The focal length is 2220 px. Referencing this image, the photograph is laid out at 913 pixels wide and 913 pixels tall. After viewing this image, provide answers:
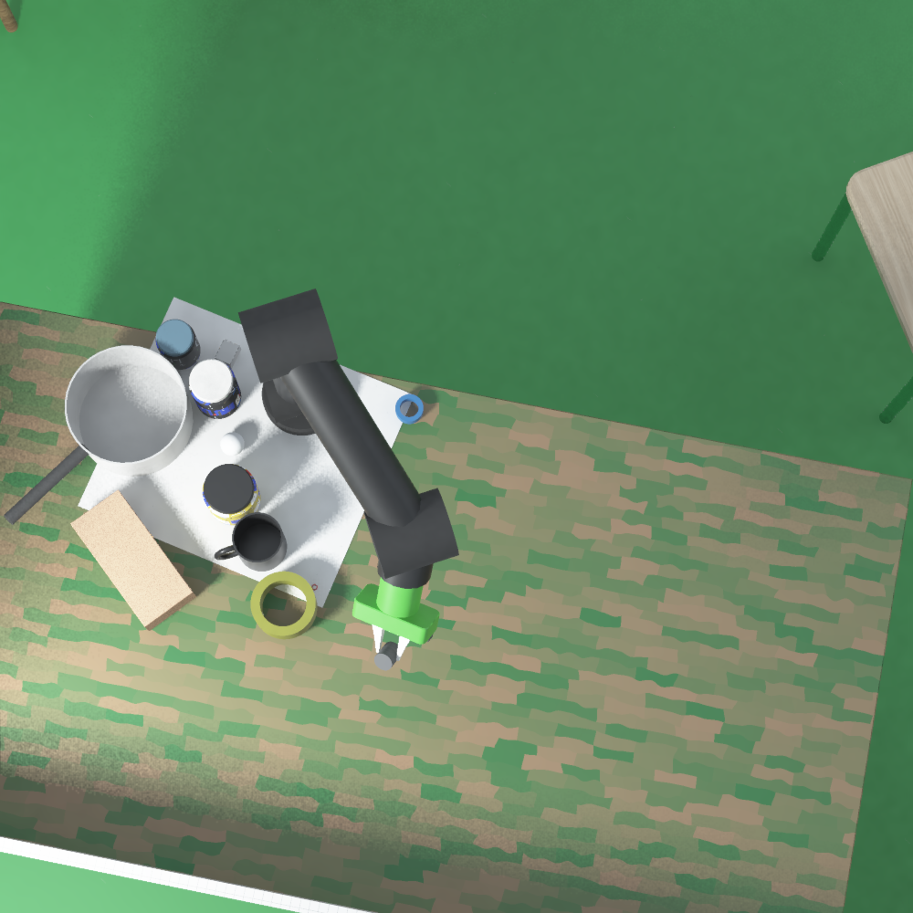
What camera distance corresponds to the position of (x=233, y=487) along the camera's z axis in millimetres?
3604

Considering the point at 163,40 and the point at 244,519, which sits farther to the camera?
the point at 163,40

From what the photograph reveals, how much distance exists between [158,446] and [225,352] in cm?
19.3

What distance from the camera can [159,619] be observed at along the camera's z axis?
3.629 metres

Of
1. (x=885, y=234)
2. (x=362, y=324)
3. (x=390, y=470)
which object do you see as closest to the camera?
(x=390, y=470)

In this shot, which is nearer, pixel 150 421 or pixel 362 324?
pixel 150 421

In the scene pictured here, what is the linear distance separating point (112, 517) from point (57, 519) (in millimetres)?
118

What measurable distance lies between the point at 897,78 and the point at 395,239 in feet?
3.792

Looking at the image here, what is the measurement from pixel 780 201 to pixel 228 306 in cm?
120.9

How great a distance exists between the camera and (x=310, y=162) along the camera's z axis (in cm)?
479.6

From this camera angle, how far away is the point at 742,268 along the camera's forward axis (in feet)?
15.590

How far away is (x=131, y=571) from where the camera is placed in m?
3.621

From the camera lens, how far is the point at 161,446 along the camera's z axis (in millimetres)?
3718

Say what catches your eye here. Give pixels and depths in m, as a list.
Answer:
- mug [257,542]: 3.686 m

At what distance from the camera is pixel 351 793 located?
3.608 m

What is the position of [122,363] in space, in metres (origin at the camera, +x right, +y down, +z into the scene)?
(-0.562, -0.156, 3.727)

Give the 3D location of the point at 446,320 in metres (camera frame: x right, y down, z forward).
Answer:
(-0.020, -0.289, 4.726)

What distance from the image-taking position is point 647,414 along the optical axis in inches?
184.50
